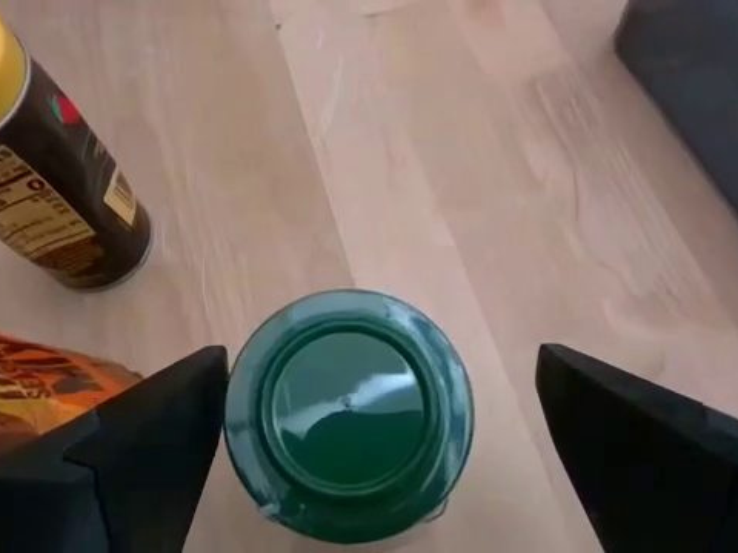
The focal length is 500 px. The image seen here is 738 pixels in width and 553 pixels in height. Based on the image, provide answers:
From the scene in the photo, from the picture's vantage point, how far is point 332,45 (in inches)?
10.30

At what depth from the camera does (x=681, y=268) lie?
0.710 feet

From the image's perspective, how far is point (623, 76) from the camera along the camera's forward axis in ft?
0.838

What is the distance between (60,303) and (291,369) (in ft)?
0.544

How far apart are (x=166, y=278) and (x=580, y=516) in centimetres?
18.5

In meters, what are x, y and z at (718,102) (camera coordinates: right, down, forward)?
(0.145, -0.073, 0.216)

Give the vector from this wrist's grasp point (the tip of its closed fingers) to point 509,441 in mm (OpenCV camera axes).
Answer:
(49, 42, 78)

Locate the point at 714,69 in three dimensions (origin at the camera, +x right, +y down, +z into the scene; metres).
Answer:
(0.142, -0.085, 0.214)

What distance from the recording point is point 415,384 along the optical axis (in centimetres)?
8.8

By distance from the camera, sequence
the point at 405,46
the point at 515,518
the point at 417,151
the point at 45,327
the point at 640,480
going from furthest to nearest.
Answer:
the point at 405,46, the point at 417,151, the point at 45,327, the point at 515,518, the point at 640,480

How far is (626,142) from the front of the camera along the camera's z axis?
0.241m

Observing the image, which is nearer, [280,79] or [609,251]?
[609,251]

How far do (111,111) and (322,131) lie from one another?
10.9cm

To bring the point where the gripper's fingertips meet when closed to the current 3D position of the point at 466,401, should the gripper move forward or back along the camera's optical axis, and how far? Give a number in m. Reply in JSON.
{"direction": "back", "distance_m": 0.020}

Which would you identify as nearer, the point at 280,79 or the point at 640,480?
the point at 640,480

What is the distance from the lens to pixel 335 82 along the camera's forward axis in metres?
0.252

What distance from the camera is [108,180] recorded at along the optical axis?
17.6cm

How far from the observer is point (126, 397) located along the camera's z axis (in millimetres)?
75

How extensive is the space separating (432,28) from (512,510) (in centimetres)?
23.3

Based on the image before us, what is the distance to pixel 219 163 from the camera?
0.233 meters

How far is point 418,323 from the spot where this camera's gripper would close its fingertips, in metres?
0.020

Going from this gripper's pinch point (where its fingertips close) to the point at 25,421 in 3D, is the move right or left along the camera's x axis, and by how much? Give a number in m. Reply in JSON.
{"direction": "left", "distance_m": 0.084}

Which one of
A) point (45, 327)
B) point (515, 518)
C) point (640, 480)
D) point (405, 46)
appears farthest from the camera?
point (405, 46)

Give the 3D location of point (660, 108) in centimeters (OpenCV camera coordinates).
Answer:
(13.9, -8.1, 24.7)

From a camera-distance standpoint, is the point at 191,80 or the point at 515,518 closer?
the point at 515,518

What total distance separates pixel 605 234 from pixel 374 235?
10.0 cm

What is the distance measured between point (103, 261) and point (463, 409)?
0.165 metres
